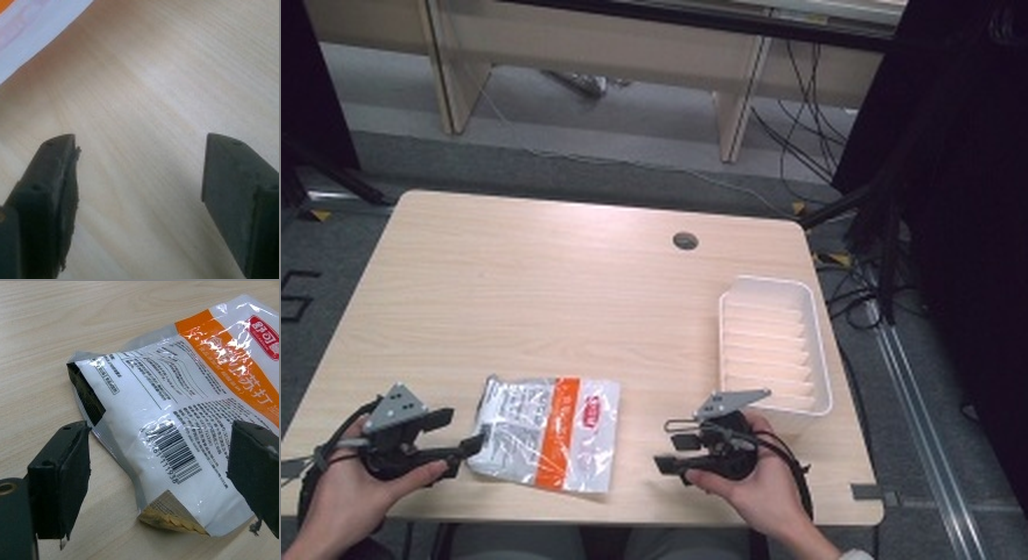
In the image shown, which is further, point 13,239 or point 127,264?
point 127,264

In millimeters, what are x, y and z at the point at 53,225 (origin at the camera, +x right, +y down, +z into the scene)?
(-18, 18, 70)

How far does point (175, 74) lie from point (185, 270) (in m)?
0.08

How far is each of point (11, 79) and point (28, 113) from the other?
0.99 inches

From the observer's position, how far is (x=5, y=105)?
0.546 ft

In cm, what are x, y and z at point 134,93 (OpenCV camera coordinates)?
(-0.2, -2.1, 15.4)

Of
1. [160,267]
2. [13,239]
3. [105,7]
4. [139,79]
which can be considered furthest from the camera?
[105,7]

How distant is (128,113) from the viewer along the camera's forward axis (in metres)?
0.15

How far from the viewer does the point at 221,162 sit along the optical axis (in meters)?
0.09

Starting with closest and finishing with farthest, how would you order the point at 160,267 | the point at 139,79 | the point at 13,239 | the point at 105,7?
the point at 13,239
the point at 160,267
the point at 139,79
the point at 105,7

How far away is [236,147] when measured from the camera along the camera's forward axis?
0.09 metres

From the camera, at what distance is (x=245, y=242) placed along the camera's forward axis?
3.05 inches

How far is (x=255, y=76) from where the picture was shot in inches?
5.71

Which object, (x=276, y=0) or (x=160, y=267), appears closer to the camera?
(x=160, y=267)

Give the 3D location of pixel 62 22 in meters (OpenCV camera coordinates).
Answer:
(-0.034, -0.051, 0.143)

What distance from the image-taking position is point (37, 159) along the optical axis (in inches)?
3.33

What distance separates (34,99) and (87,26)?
4.8cm

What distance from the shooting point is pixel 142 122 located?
0.15 m

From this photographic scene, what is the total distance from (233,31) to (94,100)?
7.1cm

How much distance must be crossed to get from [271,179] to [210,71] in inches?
3.31

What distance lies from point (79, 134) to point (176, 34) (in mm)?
67

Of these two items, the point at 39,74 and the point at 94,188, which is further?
the point at 39,74

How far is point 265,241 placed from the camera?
0.07 metres
